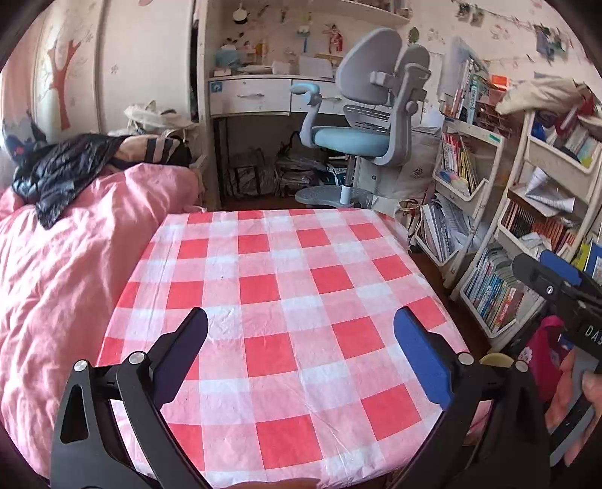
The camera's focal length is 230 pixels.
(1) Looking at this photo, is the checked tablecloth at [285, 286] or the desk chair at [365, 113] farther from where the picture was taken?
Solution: The desk chair.
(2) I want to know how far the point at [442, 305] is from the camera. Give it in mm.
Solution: 305 mm.
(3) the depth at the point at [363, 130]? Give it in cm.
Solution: 72.9 cm.
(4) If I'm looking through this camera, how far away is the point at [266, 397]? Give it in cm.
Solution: 20.5 cm.
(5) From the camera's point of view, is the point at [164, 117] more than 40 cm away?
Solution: Yes.
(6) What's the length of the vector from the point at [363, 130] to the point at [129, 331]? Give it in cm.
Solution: 85.1 cm.
